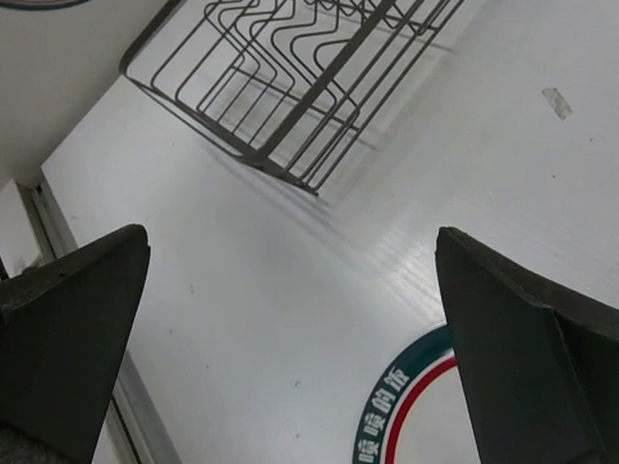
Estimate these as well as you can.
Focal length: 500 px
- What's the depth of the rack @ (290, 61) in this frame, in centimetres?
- about 52.0 centimetres
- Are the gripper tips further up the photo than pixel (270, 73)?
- no
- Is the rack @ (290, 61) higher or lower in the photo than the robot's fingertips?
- higher
